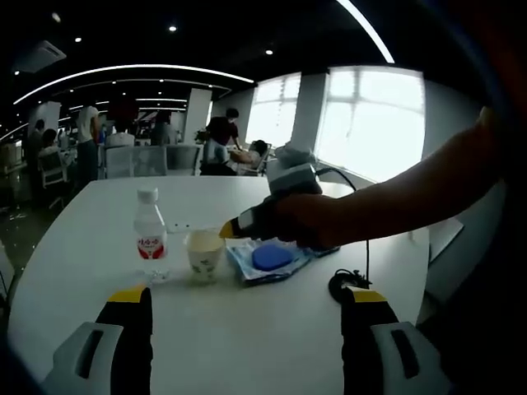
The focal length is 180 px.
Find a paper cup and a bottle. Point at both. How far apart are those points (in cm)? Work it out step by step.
Paper cup: at (206, 246), depth ≈ 28.9 cm
Bottle: at (149, 224), depth ≈ 23.1 cm
Offset in the image plane ≈ 8.7 cm
Depth offset = 28.9 − 23.1 = 5.8 cm
Distance = √(offset in the image plane² + depth offset²) = √(8.7² + 5.8²) = 10.5 cm
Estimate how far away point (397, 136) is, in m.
1.49
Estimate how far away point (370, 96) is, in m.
1.67
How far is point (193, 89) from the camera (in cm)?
424.1
